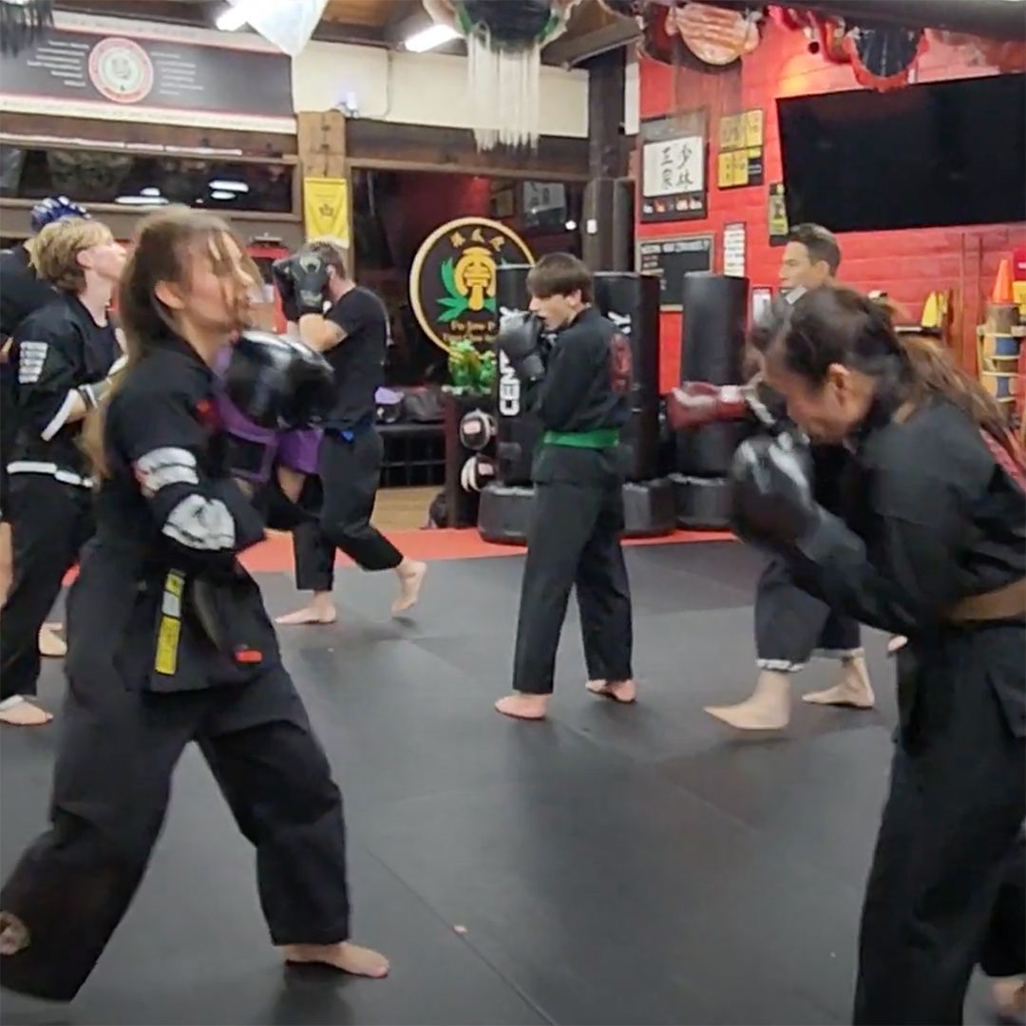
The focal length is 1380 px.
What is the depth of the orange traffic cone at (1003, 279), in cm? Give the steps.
Edge pixels: (1002, 259), (1002, 305)
Actual size ≈ 20.1 cm
Apparent size = 305 − 259 = 46 px
Depth = focal length × actual size ÷ apparent size = 1380 × 20.1 ÷ 46 = 603.0 cm
